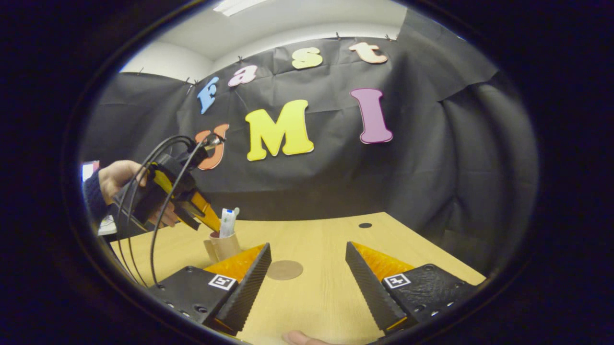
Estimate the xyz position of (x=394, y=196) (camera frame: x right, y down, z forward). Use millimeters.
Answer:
(404, 105, 641)

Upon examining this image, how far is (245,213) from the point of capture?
2.561 ft

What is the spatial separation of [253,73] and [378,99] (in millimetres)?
827

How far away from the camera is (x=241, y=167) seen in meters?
0.768

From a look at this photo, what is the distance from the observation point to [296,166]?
0.704m

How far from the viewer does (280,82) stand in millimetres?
738

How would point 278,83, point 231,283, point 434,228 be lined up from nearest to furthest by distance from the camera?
1. point 231,283
2. point 434,228
3. point 278,83

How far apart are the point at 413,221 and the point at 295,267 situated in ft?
2.014

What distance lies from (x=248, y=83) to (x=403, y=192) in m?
1.152

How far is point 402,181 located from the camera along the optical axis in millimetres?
620

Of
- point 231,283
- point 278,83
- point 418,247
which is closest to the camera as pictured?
point 231,283

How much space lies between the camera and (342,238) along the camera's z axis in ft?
1.592

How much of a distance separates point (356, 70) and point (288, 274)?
41.18 inches

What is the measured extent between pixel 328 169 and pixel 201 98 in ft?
3.940

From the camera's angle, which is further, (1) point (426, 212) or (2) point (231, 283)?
(1) point (426, 212)

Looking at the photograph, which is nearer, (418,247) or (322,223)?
(418,247)

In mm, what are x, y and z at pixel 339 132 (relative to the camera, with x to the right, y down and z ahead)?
(137, -221, 644)

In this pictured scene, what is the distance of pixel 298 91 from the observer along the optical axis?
709mm

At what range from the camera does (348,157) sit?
2.136 ft

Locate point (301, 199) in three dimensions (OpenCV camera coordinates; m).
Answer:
(-0.037, 0.121, 0.721)

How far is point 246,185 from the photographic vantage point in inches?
29.93

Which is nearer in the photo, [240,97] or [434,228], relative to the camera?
[434,228]

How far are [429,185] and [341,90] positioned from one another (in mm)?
684
